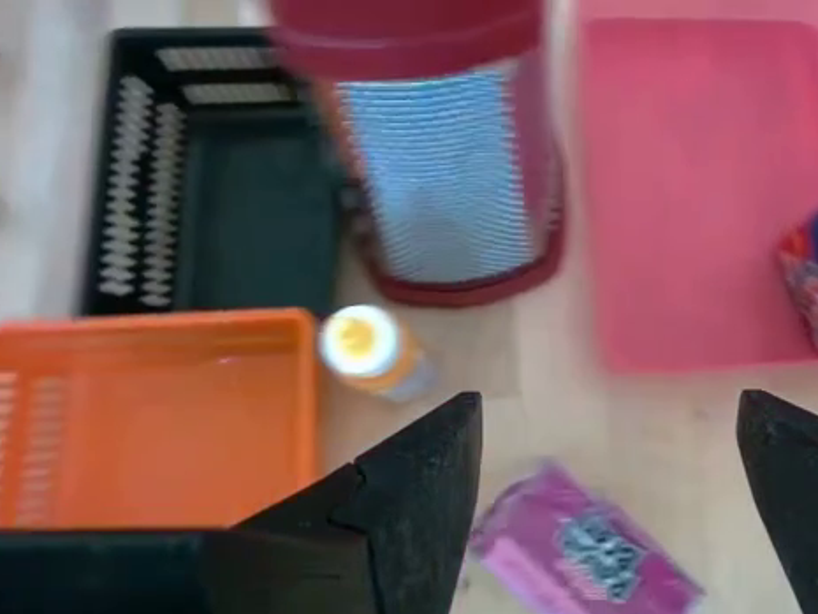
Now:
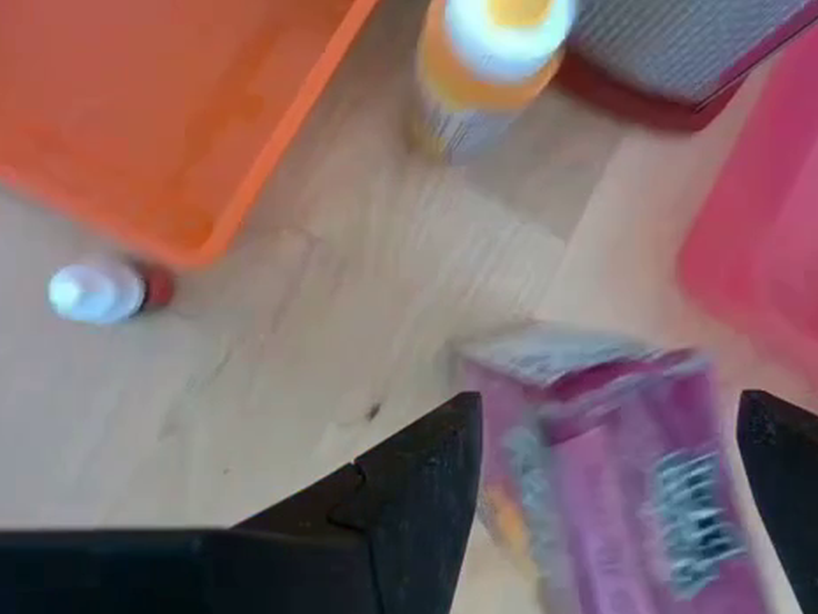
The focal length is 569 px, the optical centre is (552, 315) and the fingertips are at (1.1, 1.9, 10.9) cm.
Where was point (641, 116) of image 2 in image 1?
[512, 290]
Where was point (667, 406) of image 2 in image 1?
[549, 495]
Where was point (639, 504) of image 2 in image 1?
[553, 562]
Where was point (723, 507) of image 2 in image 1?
[619, 536]
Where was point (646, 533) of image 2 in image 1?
[568, 578]
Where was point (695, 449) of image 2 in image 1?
[581, 514]
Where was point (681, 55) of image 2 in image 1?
[495, 248]
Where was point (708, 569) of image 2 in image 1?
[629, 578]
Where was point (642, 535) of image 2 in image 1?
[566, 580]
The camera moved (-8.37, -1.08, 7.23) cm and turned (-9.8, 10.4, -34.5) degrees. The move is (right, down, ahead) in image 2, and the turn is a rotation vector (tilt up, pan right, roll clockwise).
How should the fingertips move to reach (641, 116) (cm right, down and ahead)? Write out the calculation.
Same point in image 1: (512, 290)
Lens distortion: small
With the camera's turn undone = (512, 290) rotated by (9.8, -10.4, 34.5) degrees = (462, 144)
Shift in x = 462 - 641 = -179 px
Pixels from centre = 462 - 552 = -90 px
Depth = (focal length * move right - pixels from centre * move ahead) / shift = (569 * (-8.37) - (-90) * 7.23) / (-179) = (-4762.53 - (-650.7)) / (-179) = -4111.83 / (-179) = 23.0 cm
Right of the camera = (x - centre x) * depth / focal length = (641 - 552) * 23.0 / 569 = 3.6 cm
Down from the camera = (y - centre y) * depth / focal length = (116 - 315) * 23.0 / 569 = -8.0 cm
From the fingertips = (right, down, depth) - fingertips = (3.6, -8.0, 23.0) - (1.1, 1.9, 10.9) = (2.5, -9.9, 12.1) cm
Between the fingers? no
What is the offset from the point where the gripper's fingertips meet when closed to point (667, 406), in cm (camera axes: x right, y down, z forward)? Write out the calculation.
Same point in image 1: (549, 495)
Lens distortion: small
With the camera's turn undone = (549, 495) rotated by (9.8, -10.4, 34.5) degrees = (379, 339)
Shift in x = 379 - 667 = -288 px
Pixels from centre = 379 - 552 = -173 px
Depth = (focal length * move right - pixels from centre * move ahead) / shift = (569 * (-8.37) - (-173) * 7.23) / (-288) = (-4762.53 - (-1250.79)) / (-288) = -3511.74 / (-288) = 12.2 cm
Right of the camera = (x - centre x) * depth / focal length = (667 - 552) * 12.2 / 569 = 2.5 cm
Down from the camera = (y - centre y) * depth / focal length = (406 - 315) * 12.2 / 569 = 2.0 cm
From the fingertips = (right, down, depth) - fingertips = (2.5, 2.0, 12.2) - (1.1, 1.9, 10.9) = (1.4, 0.1, 1.3) cm
Between the fingers? maybe
